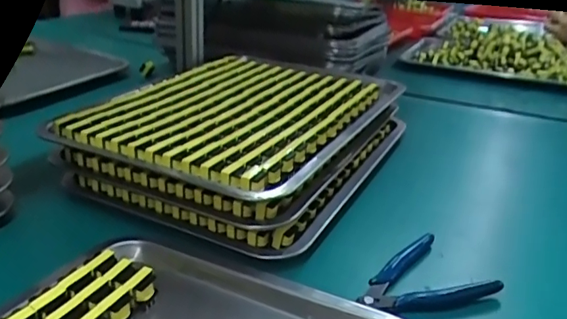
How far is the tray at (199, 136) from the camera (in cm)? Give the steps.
Opposite edges: (40, 136), (403, 87)
Actual size parallel to the image plane ≈ 43.0 cm
Size in the image = √((403 - 40)² + (136 - 87)²) = 366 px
Focal length ≈ 490 px
Depth = focal length × actual size / size in the image = 490 × 43.0 / 366 = 57.6 cm
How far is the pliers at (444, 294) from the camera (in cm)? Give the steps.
Opposite edges: (368, 284), (504, 284)
Actual size parallel to the image plane ≈ 11.0 cm
Size in the image = 504 - 368 = 136 px
Depth = focal length × actual size / size in the image = 490 × 11.0 / 136 = 39.6 cm
